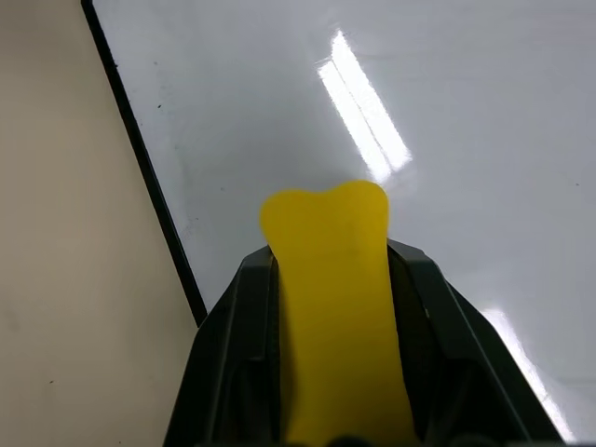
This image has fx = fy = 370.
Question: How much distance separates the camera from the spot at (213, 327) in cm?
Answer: 6.6

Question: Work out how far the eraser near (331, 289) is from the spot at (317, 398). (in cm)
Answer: 2.2

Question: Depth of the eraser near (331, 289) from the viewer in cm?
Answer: 7.9

